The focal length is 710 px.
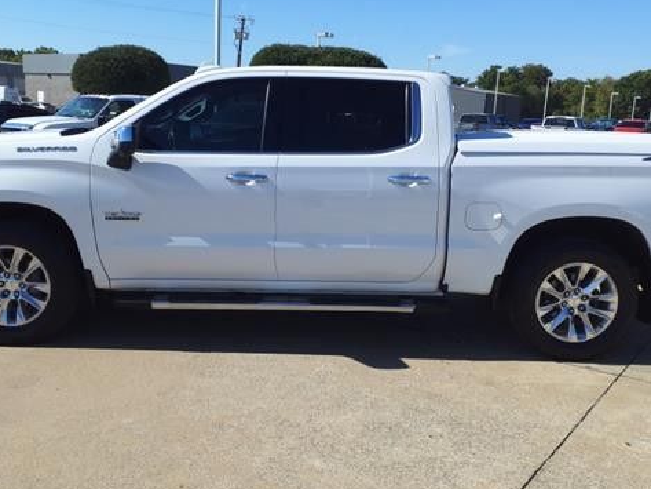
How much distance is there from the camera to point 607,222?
15.5 ft

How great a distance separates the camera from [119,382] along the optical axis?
171 inches

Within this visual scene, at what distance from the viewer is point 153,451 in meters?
3.51

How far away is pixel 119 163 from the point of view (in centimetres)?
460

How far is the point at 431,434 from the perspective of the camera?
3.73 m

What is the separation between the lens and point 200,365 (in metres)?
4.61

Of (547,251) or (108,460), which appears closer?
(108,460)

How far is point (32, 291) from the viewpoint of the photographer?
4.85m

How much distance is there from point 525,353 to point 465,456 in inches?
66.6

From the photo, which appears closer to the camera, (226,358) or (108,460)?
(108,460)

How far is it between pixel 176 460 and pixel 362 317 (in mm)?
2612

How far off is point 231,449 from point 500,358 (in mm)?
2160

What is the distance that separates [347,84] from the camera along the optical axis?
4.76 meters

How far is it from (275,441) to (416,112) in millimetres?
2350

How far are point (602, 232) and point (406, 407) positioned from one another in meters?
1.91

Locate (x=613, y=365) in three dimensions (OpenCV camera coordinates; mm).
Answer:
(1953, 822, 4821)

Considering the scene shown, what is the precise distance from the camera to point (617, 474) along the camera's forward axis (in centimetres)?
336

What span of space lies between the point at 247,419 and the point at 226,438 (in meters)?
0.24

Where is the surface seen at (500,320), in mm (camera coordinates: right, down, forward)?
(1438, 622, 5830)

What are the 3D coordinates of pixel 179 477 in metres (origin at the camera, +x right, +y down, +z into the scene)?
(-0.67, 1.07, 3.27)
